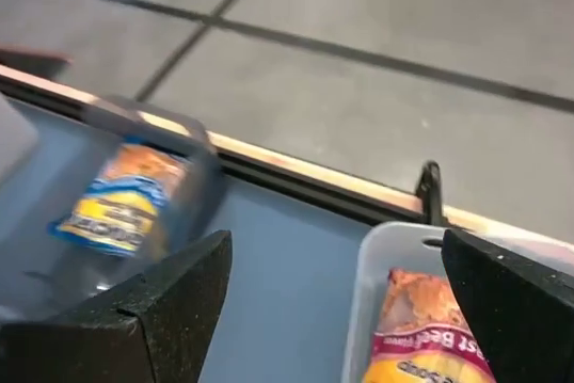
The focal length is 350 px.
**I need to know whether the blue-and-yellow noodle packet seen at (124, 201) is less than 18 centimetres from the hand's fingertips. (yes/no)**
no

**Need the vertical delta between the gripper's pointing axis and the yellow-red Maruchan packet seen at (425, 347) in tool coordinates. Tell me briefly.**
Approximately 11.0 centimetres down.

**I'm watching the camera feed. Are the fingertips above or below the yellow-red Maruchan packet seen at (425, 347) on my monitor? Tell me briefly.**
The fingertips appear above the yellow-red Maruchan packet seen at (425, 347) in the photo.

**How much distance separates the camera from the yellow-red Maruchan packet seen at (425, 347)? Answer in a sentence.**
It's roughly 21.4 centimetres from the lens.

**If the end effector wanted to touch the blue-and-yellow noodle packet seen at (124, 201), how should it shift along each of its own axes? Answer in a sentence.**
Go 18.2 centimetres left, 6.4 centimetres down and 19.7 centimetres forward.

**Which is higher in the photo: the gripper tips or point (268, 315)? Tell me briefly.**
The gripper tips are higher in the photo.

